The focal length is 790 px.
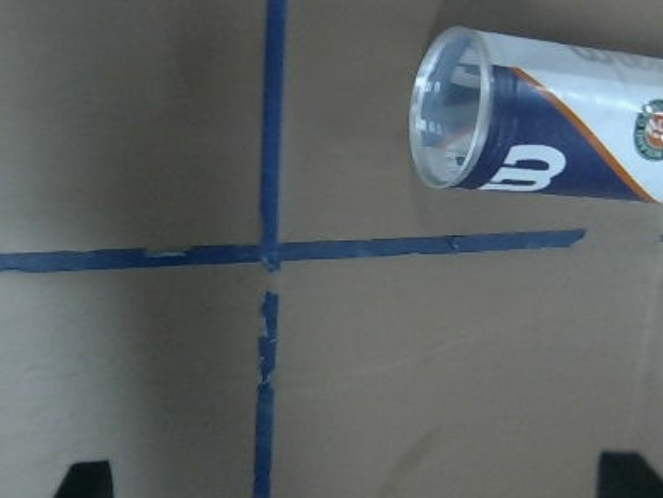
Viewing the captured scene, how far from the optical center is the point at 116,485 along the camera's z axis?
1.403 ft

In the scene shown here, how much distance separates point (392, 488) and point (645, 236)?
0.21 metres

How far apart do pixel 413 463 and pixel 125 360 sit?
18.3 centimetres

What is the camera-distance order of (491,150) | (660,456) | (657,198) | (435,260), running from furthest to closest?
(660,456) → (435,260) → (657,198) → (491,150)

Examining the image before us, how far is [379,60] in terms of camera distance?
39.4cm

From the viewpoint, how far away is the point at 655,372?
51.0 centimetres

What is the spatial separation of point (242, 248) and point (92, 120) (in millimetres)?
99

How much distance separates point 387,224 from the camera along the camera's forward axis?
425mm

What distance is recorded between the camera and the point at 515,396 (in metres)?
0.48

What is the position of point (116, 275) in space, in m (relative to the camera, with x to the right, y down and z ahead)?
(-0.107, 0.013, 0.391)

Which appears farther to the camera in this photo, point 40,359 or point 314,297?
point 314,297

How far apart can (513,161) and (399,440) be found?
195 millimetres

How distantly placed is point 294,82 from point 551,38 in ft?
0.47

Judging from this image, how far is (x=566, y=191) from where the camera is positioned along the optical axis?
1.254ft

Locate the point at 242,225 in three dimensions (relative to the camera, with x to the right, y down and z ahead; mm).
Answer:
(-45, -12, 401)

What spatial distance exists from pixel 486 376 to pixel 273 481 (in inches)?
5.41

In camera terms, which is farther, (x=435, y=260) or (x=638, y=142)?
(x=435, y=260)

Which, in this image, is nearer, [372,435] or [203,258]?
[203,258]

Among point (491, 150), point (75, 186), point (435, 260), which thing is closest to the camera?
point (491, 150)

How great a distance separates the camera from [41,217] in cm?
37.1

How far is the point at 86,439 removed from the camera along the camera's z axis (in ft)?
1.36

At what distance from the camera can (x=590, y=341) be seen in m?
0.49

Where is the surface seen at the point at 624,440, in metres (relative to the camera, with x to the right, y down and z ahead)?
(0.185, 0.121, 0.520)
